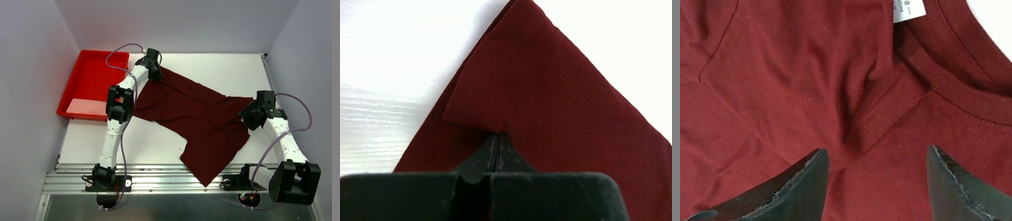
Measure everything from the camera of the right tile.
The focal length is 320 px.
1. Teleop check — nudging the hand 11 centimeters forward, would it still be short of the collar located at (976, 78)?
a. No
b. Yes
a.
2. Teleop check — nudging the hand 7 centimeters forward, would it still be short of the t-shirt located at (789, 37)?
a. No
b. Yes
b.
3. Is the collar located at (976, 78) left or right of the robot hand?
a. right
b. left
a.
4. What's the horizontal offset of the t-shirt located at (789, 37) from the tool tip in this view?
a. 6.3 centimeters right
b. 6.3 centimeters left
b.
